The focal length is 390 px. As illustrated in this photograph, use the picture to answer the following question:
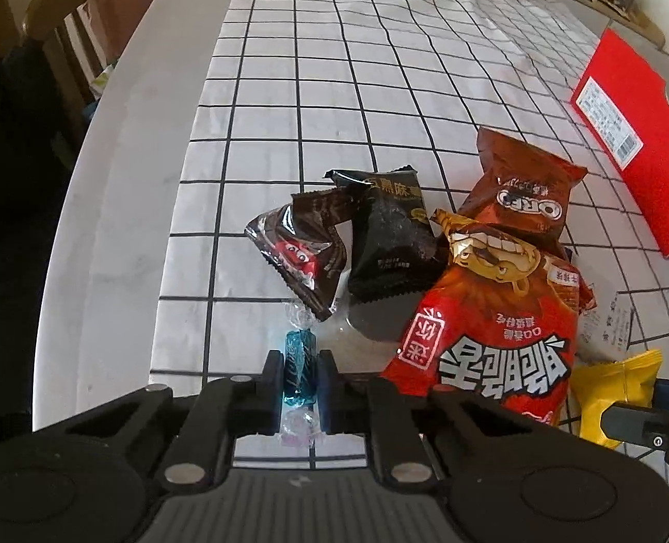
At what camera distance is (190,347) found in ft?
0.560

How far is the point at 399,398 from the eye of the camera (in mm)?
90

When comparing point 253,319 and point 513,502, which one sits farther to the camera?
point 253,319

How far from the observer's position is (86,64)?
542mm

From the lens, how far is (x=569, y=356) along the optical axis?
0.153 meters

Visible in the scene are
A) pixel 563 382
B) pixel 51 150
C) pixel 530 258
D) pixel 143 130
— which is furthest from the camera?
pixel 51 150

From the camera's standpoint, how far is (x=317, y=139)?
24.9cm

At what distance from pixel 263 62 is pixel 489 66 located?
0.236m

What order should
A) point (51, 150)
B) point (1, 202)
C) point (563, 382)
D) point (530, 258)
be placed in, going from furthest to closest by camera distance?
point (51, 150)
point (1, 202)
point (530, 258)
point (563, 382)

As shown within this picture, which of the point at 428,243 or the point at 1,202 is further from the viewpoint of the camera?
the point at 1,202

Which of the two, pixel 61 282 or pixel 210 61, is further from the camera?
pixel 210 61

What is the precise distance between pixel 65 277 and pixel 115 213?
1.94 inches

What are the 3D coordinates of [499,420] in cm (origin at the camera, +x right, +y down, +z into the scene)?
(3.9, 3.4, 7.9)

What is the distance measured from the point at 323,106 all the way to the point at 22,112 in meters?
0.494

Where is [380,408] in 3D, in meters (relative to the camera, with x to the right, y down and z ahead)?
(0.011, 0.032, 0.086)

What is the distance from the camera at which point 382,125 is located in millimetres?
266

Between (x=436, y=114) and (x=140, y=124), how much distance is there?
229 mm

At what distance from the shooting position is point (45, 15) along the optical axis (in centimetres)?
37.0

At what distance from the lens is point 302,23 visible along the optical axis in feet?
1.110

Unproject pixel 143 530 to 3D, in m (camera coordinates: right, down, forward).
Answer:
(-0.027, 0.038, 0.042)

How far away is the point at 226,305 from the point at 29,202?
49.8cm

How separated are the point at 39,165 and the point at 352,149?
0.536 m

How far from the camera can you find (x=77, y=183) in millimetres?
210
